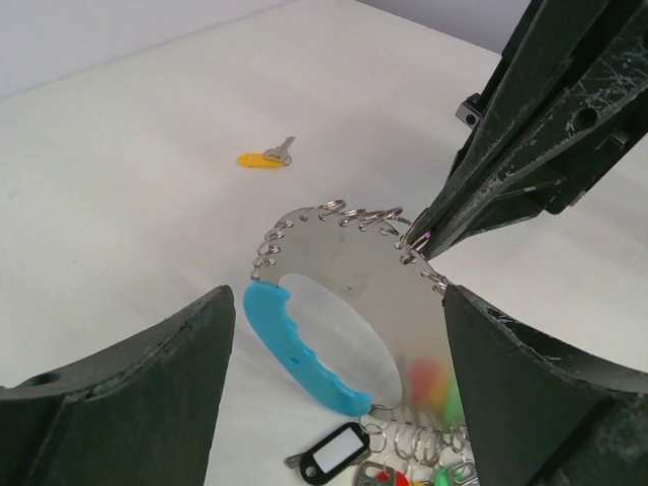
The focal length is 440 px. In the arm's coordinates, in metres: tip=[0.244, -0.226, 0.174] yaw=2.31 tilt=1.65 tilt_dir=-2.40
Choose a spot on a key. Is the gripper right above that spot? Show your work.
Key: pixel (274, 154)
Where the gripper would land: (325, 459)
Offset right in the image ~ -0.061 m
Offset up in the image ~ 0.302 m
Image right, in the arm's axes = (cos(yaw), sin(yaw)) = (cos(2.31), sin(2.31)) = (-0.674, 0.739)
Image up, in the arm's axes = (-sin(yaw), cos(yaw)) = (-0.739, -0.674)
Move = offset right * image right + offset up * image up = -0.061 * (-0.674, 0.739) + 0.302 * (-0.739, -0.674) = (-0.182, -0.249) m
Target = tip + move = (0.244, -0.226) + (-0.182, -0.249) = (0.062, -0.475) m
Distance to move = sqrt((-0.182)**2 + (-0.249)**2) = 0.308 m
Lined up (within 0.02 m)? 0.308 >= 0.02, so no
